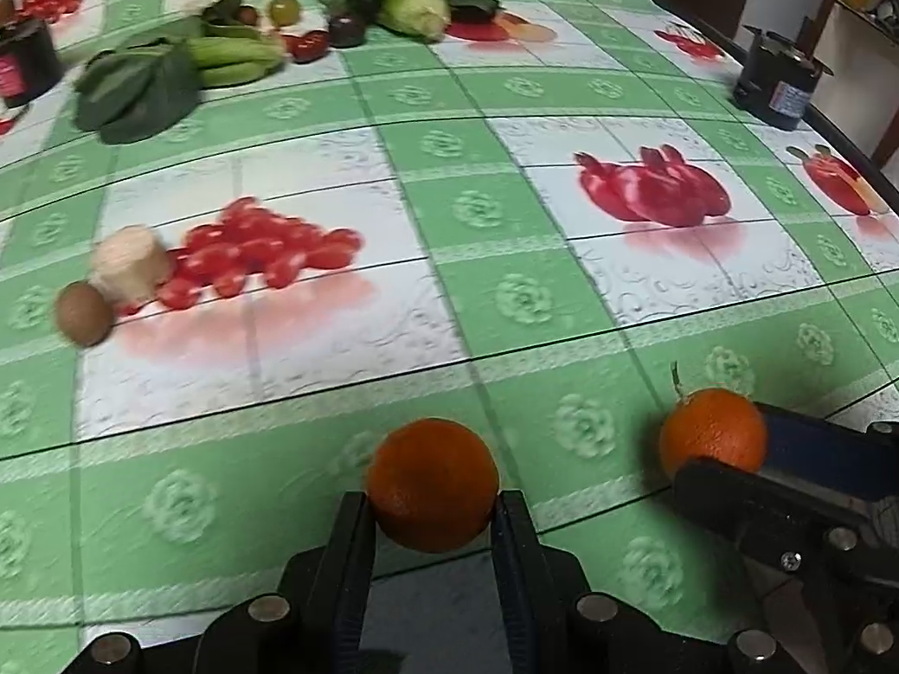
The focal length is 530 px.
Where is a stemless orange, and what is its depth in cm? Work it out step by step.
Location: (432, 484)
Edge pixels: (407, 424), (460, 547)
Size in pixels = sqrt((460 - 407)^2 + (547 - 424)^2) = 134 px
Actual size ≈ 3.0 cm
Depth = focal length * actual size / size in pixels = 530 * 3.0 / 134 = 11.9 cm
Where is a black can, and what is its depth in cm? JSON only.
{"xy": [777, 80], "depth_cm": 27.6}
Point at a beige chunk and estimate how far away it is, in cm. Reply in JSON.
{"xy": [131, 260], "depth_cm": 16.6}
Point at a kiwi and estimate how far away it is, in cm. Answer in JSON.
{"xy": [83, 312], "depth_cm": 15.7}
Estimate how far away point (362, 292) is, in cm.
18.7
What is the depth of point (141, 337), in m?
0.17
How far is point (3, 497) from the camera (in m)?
0.13
